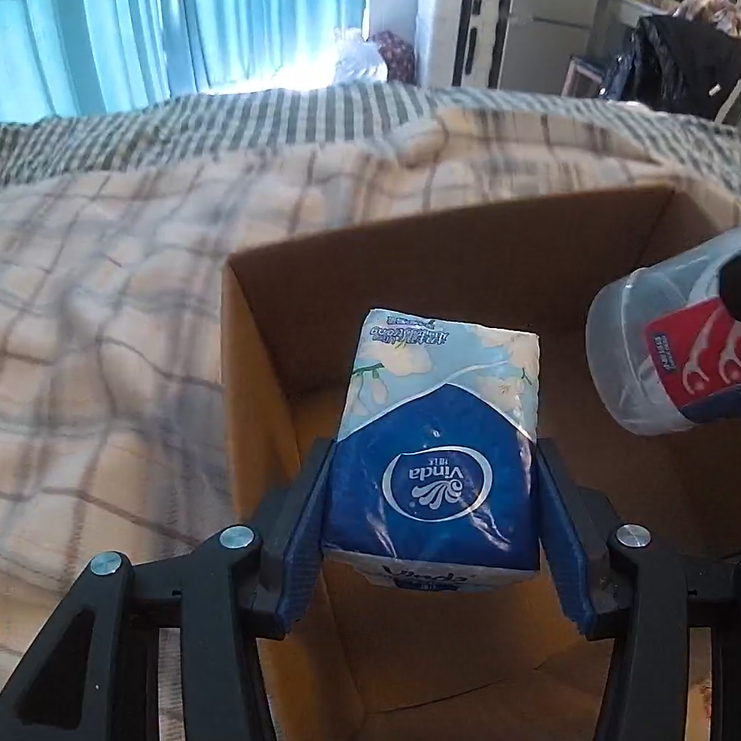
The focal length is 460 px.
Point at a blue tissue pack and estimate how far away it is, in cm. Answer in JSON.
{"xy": [432, 494], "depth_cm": 9.9}
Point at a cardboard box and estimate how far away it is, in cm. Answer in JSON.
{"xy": [390, 689], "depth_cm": 15.9}
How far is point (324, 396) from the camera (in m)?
0.244
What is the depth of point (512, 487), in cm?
10.0
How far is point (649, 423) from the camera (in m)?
0.150
